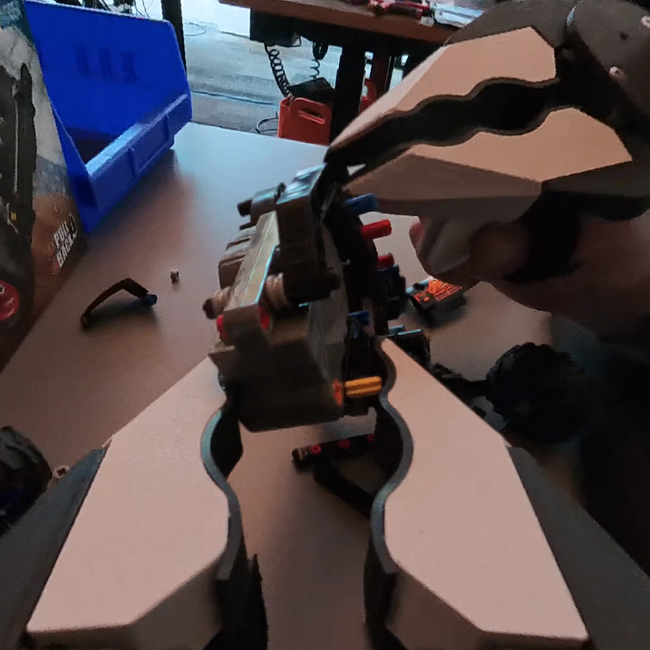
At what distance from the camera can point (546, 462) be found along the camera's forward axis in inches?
10.54

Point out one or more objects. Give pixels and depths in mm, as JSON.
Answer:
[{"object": "table", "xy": [103, 319], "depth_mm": 318}, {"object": "grey-and-black brick assembly", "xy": [281, 319], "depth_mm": 105}]

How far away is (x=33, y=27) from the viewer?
19.35 inches

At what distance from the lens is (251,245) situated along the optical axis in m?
0.12

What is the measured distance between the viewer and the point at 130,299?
1.100 ft

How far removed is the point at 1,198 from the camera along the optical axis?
266 millimetres

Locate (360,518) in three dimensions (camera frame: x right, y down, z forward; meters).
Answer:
(0.017, 0.096, 0.228)

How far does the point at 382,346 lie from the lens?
12.8cm

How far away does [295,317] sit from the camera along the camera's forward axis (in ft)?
0.34

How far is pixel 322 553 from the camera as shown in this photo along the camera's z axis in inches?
8.32

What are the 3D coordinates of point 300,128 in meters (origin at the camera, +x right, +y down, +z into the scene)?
(-0.103, -0.702, 1.970)
